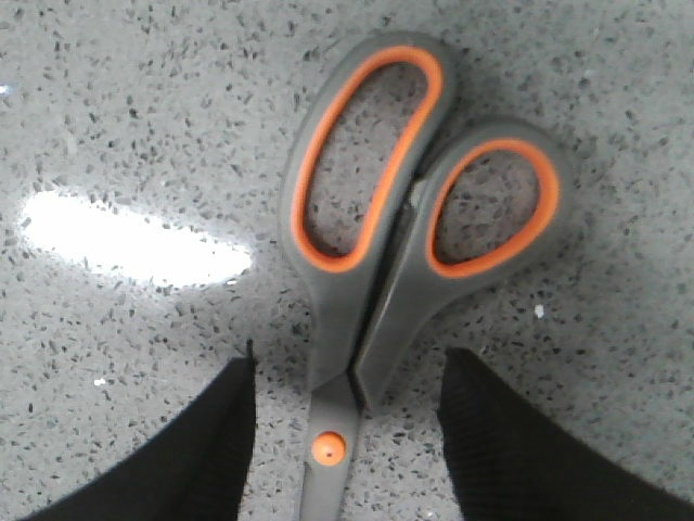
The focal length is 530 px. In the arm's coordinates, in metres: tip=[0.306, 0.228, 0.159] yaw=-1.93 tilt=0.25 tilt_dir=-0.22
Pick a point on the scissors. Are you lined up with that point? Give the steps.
Scissors: pixel (358, 347)
Spot straight below the gripper: (356, 346)
Offset right in the image: about 0.000 m
Offset up in the image: about -0.001 m
Image right, in the arm's axes = (cos(yaw), sin(yaw)) = (cos(-1.93), sin(-1.93)) = (-0.352, -0.936)
Image up, in the arm's axes = (-sin(yaw), cos(yaw)) = (0.936, -0.352)
Move = offset right * image right + offset up * image up = 0.000 * (-0.352, -0.936) + (-0.001) * (0.936, -0.352) = (-0.001, 0.000) m
Target = tip + move = (0.306, 0.228) + (-0.001, 0.000) = (0.305, 0.228) m
Distance to move = sqrt((-0.001)^2 + 0.000^2) = 0.001 m
Lined up (within 0.02 m)? 0.001 < 0.02, so yes
